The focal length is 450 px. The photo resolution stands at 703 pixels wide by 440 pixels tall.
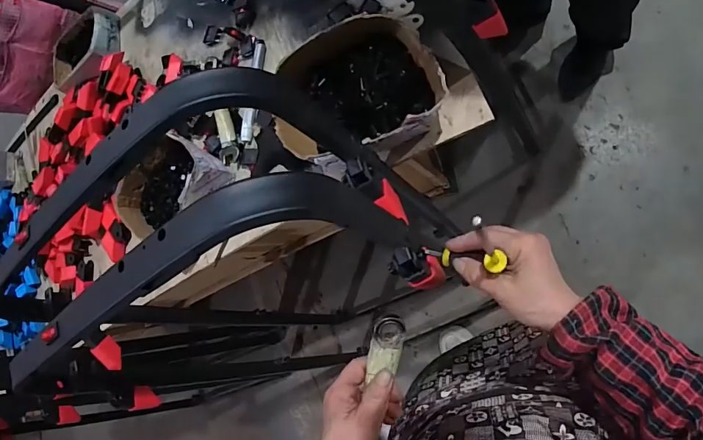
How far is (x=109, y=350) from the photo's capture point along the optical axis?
0.597 meters

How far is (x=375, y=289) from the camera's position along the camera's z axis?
1340 mm

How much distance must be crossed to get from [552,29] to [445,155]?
0.509 metres

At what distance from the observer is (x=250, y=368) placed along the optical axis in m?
1.506

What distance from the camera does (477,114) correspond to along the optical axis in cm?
49.1

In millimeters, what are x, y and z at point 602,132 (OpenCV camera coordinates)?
(677, -262, 1096)

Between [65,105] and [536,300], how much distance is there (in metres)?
0.885

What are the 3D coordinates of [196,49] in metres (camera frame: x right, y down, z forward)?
(-0.260, -0.286, 0.685)

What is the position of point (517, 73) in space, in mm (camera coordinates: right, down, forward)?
(461, -434, 1197)

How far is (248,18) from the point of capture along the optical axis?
64.0cm

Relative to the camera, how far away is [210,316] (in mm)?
1584

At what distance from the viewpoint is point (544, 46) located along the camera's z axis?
1.176 metres

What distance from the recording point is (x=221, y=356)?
158.3cm

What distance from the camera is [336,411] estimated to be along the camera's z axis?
0.371 meters

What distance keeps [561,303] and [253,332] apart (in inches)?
51.89
